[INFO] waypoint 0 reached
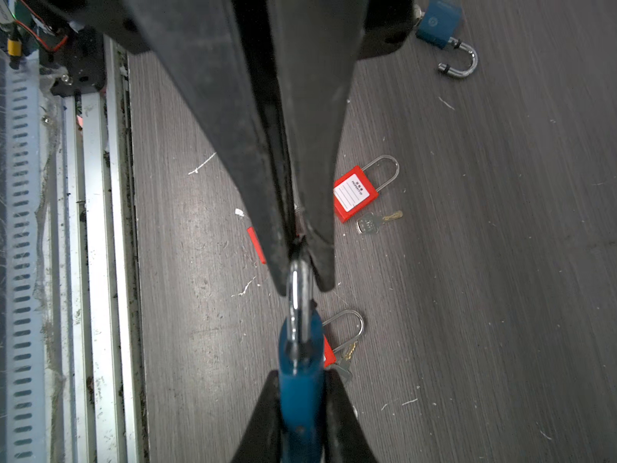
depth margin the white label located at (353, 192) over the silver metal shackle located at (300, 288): 8 in
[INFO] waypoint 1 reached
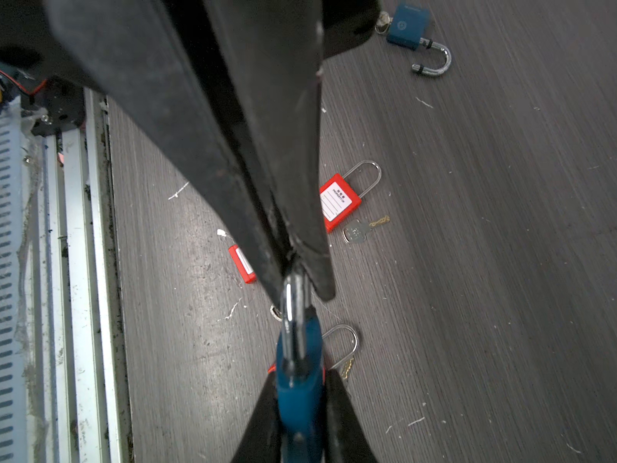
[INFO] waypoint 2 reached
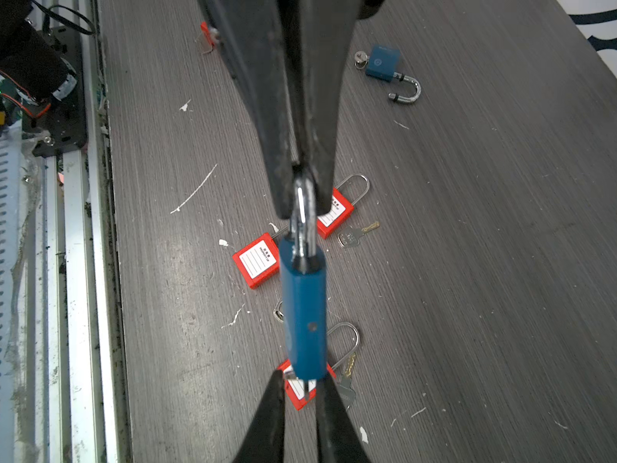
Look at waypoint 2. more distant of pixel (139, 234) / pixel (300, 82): Pixel (139, 234)
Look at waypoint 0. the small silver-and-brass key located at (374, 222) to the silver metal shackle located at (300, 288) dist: 9 in
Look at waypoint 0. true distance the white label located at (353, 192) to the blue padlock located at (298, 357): 9 in
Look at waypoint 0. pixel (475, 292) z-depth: 11 in
